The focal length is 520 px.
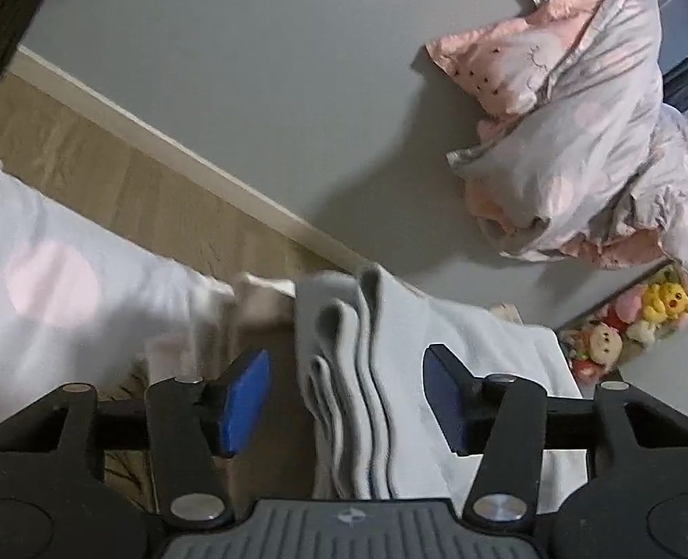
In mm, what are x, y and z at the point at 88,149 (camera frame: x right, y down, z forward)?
(-565, -276, 1012)

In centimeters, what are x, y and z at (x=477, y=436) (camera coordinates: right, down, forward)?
(2.8, 3.4, 10.4)

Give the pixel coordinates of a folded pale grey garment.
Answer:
(403, 382)

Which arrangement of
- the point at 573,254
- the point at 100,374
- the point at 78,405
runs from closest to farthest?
the point at 78,405 < the point at 100,374 < the point at 573,254

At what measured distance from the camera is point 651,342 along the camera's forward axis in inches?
67.90

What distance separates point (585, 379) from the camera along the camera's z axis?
1.85 meters

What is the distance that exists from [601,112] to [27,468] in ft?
3.46

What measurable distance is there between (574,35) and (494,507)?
111.5 cm

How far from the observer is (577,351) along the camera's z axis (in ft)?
6.09

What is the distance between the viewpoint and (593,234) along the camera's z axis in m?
1.39

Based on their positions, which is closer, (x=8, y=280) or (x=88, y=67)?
(x=8, y=280)

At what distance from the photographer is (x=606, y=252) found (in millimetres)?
1450

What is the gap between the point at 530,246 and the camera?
39.09 inches

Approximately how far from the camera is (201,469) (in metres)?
0.07

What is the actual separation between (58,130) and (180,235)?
0.37m

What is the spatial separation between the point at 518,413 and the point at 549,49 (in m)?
1.06

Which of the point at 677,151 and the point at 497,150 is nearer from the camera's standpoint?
the point at 497,150

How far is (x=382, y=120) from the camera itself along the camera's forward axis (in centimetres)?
117.0
